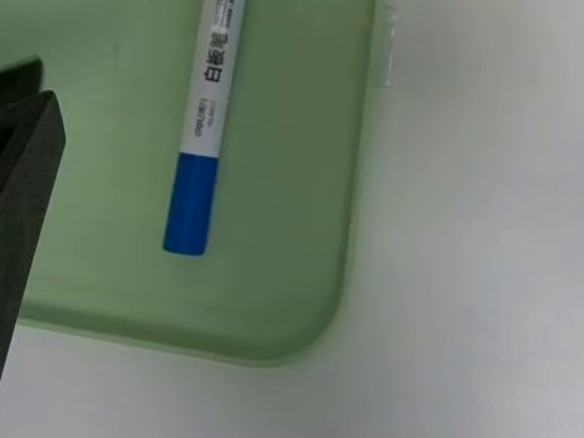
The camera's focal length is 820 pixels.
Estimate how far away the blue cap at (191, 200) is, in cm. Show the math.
Physical span ≈ 3.7 cm
Endpoints: (183, 253), (199, 156)
Span in pixels = √((199 - 183)² + (253 - 156)²) = 98 px
Distance from the camera = focal length · physical span / span in pixels = 820 · 3.7 / 98 = 31.0 cm
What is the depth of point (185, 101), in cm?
32.5
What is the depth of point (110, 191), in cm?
33.1
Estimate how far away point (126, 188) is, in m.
0.33
